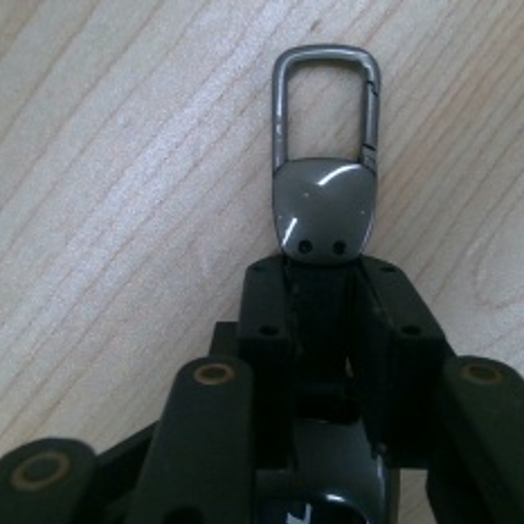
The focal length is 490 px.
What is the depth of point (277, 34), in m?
0.098
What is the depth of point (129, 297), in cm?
11.1
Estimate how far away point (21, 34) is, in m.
0.099
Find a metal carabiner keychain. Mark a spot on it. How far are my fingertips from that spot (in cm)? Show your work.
Where the fingertips would meet: at (311, 302), depth ≈ 11.4 cm
Metal carabiner keychain: at (324, 185), depth ≈ 8.3 cm
Ahead = object depth − fingertip depth = 8.3 − 11.4 = -3.1 cm
Right of the fingertips ≈ 0.0 cm
Down from the fingertips ≈ -2.2 cm
Straight-line distance = √(ahead² + right² + down²) = √((-3.1)² + 0.0² + (-2.2)²) = 3.8 cm
